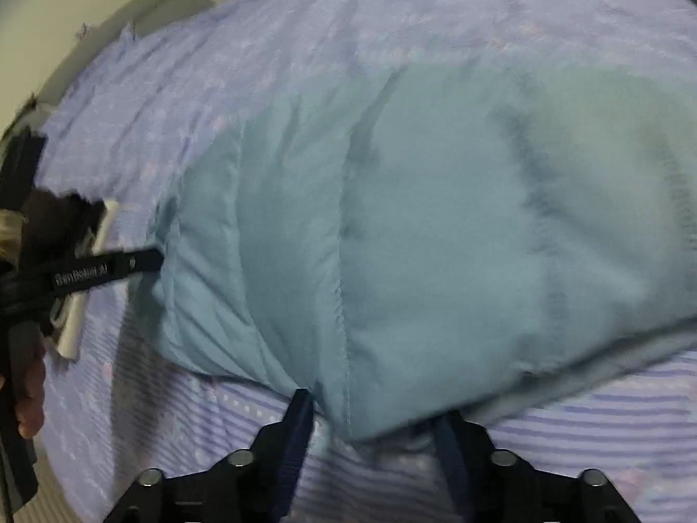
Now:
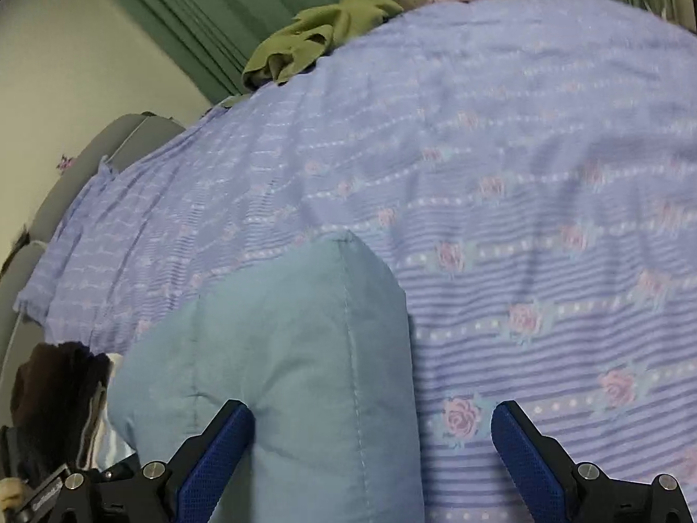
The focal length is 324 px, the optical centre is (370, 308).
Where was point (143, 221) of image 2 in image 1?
[163, 80]
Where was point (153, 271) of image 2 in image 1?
[168, 120]
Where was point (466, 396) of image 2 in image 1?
hidden
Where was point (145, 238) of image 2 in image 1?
[162, 95]
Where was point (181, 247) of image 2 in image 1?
[204, 97]
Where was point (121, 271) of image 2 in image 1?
[131, 126]
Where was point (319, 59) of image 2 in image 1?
out of view
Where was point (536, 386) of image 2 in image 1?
hidden
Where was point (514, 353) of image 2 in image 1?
hidden
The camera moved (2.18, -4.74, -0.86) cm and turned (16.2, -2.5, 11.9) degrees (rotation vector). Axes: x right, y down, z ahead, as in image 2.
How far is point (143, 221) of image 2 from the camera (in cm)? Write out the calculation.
In image 1: (163, 80)
Lens distortion: too large to triangulate
Depth ≈ 67.7 cm
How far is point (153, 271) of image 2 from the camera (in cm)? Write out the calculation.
In image 1: (168, 120)
Lens distortion: too large to triangulate
Depth ≈ 45.0 cm
